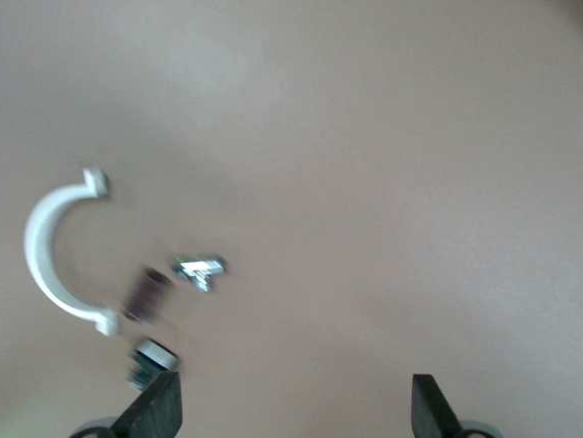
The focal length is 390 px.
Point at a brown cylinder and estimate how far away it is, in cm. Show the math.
Pixel: (150, 289)
Edge pixels: (134, 319), (159, 273)
Size in pixels = √((159 − 134)² + (319 − 273)²) = 52 px
Real size ≈ 6.3 cm
Distance = focal length × real size / size in pixels = 390 × 6.3 / 52 = 47.2 cm
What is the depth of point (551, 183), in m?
0.459
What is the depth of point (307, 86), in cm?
45.4
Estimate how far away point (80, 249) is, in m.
0.494
